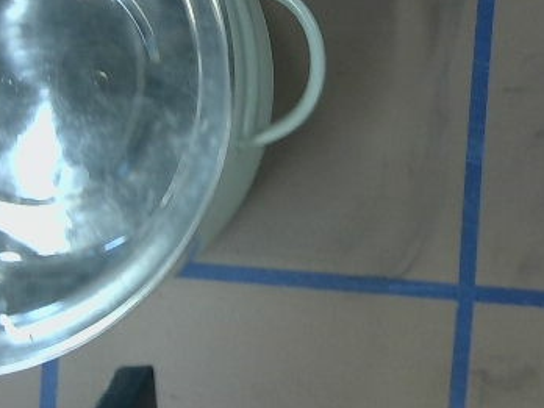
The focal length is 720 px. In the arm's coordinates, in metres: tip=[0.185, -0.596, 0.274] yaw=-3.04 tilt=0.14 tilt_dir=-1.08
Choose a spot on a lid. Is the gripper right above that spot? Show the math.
Lid: at (24, 82)
Going straight down, the gripper lands at: (365, 224)
Gap right in the image ≈ -0.157 m
Gap up in the image ≈ 0.080 m
Image right, in the arm's axes = (cos(yaw), sin(yaw)) = (cos(-3.04), sin(-3.04)) = (-0.995, -0.101)
Image up, in the arm's axes = (-sin(yaw), cos(yaw)) = (0.101, -0.995)
Move = gap right · image right + gap up · image up = -0.157 · (-0.995, -0.101) + 0.080 · (0.101, -0.995) = (0.164, -0.064) m
Target = tip + move = (0.185, -0.596) + (0.164, -0.064) = (0.349, -0.660) m
Length of the move = √(0.164² + (-0.064)²) = 0.176 m
Lined up (within 0.02 m)? 0.176 ≥ 0.02, so no
